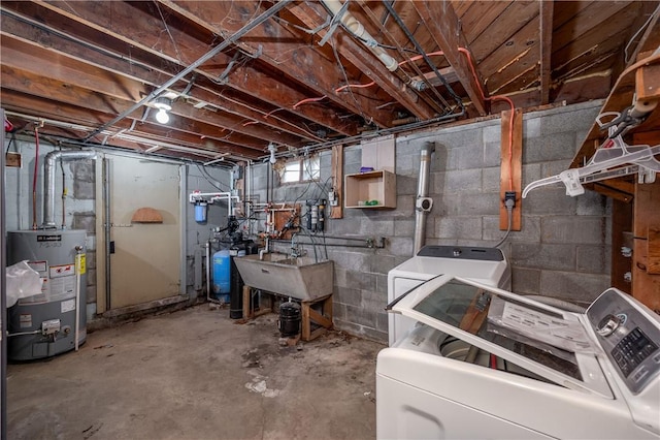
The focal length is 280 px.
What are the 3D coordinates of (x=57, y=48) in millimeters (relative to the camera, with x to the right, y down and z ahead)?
(-1609, -1013, 1657)

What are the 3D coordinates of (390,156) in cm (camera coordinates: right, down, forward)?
(65, -68, 303)

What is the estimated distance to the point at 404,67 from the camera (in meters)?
1.98

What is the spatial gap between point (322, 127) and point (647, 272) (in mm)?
2854

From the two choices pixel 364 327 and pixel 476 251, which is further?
pixel 364 327

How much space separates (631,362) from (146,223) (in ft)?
15.7

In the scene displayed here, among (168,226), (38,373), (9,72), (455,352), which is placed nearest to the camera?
(455,352)

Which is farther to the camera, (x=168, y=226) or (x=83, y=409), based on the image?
(x=168, y=226)

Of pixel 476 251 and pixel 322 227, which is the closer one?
pixel 476 251

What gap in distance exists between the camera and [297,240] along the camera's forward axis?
3.91 m

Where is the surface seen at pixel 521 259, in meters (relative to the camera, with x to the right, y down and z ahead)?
(1.60, 0.33, 2.35)

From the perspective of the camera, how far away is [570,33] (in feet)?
5.41

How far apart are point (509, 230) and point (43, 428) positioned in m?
3.71

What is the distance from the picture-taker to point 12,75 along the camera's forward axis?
2045mm

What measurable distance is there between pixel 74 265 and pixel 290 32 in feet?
10.5

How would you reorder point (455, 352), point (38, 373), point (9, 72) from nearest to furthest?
1. point (455, 352)
2. point (9, 72)
3. point (38, 373)

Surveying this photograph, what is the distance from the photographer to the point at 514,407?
0.75m

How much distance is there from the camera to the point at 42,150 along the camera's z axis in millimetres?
3211

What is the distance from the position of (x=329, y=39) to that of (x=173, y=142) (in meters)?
2.74

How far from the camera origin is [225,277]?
438 centimetres

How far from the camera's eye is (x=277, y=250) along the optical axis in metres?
4.18

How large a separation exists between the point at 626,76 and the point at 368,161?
8.18 ft

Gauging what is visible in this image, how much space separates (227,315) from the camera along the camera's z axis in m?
4.04
